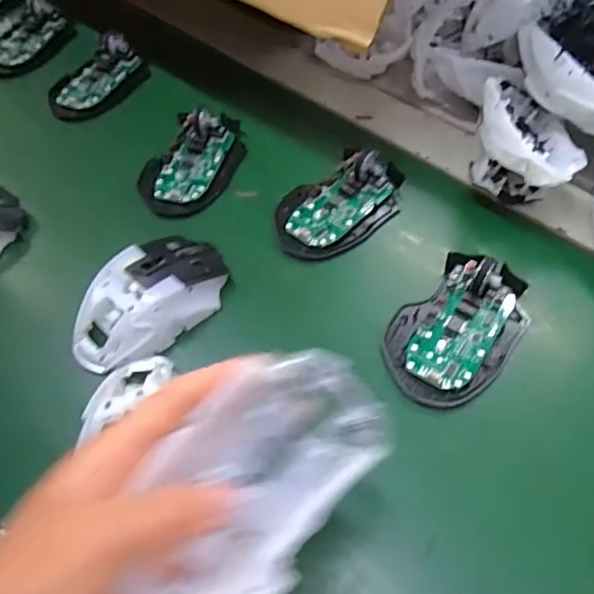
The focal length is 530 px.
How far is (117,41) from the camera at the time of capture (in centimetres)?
53.8

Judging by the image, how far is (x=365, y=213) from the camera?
40.9 centimetres

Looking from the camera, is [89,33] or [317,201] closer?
[317,201]

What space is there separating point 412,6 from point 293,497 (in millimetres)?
466

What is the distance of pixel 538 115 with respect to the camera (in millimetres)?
405

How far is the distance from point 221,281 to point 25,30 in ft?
1.320

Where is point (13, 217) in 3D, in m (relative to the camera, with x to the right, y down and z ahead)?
(-0.220, -0.061, 0.425)

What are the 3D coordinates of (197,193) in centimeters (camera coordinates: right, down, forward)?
(-7.8, -8.1, 43.0)

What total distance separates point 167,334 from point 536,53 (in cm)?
31.7

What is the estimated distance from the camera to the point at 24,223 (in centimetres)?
43.1

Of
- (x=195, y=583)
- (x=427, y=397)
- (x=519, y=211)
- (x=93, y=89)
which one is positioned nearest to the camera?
(x=195, y=583)

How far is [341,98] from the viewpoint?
504 mm

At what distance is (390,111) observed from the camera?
0.490 metres

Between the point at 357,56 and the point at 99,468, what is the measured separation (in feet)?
1.413

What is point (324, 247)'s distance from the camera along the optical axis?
1.290ft

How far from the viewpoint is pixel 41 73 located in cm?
55.5

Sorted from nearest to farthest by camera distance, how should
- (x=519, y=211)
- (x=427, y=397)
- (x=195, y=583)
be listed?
(x=195, y=583) → (x=427, y=397) → (x=519, y=211)

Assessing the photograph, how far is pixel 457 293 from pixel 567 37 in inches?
7.51

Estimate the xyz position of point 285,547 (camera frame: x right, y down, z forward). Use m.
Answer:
(-0.004, 0.094, 0.195)

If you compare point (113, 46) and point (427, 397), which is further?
point (113, 46)

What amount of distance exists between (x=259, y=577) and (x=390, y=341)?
7.34 inches

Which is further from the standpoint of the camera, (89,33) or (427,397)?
(89,33)

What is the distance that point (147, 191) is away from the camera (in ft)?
1.445
